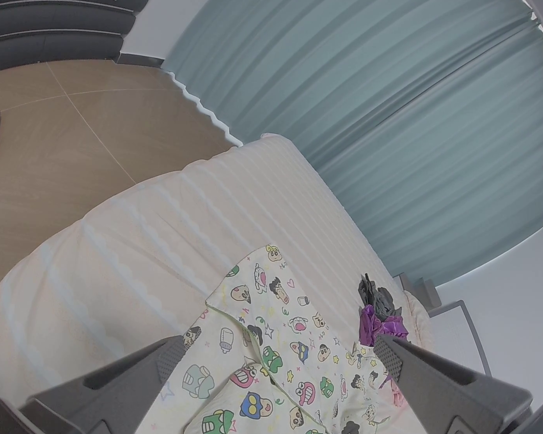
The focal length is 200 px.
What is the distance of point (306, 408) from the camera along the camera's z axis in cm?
26.5

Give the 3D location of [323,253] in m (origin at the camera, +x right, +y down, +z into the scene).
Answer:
(0.182, 0.126, 0.685)

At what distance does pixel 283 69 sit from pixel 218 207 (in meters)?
1.356

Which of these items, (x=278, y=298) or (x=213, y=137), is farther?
(x=213, y=137)

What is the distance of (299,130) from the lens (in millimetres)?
1448

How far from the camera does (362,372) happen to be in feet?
1.404

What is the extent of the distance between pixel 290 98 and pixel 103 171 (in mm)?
1254

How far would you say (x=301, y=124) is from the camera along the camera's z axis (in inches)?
56.07

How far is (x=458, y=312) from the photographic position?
123.0 centimetres

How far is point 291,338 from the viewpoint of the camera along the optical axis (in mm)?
356

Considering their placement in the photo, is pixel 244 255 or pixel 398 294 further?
pixel 398 294

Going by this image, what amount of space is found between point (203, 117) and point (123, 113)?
718 millimetres

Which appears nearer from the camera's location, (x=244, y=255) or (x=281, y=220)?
(x=244, y=255)

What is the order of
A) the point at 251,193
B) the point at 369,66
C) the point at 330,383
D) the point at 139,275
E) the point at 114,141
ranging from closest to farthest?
the point at 139,275
the point at 330,383
the point at 251,193
the point at 114,141
the point at 369,66

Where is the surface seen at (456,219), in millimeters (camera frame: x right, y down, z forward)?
(1544, -18, 1307)

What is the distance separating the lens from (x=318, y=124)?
138.9 centimetres

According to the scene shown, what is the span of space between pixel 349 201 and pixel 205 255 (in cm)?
142.5

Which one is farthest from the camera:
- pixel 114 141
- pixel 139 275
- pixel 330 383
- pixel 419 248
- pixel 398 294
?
pixel 419 248

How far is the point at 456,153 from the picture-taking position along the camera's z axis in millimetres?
1114

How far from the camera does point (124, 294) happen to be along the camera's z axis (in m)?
0.211

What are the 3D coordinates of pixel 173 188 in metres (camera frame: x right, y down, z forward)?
(-0.193, -0.058, 0.376)

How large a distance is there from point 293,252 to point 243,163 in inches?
12.60

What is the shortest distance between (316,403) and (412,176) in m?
1.555
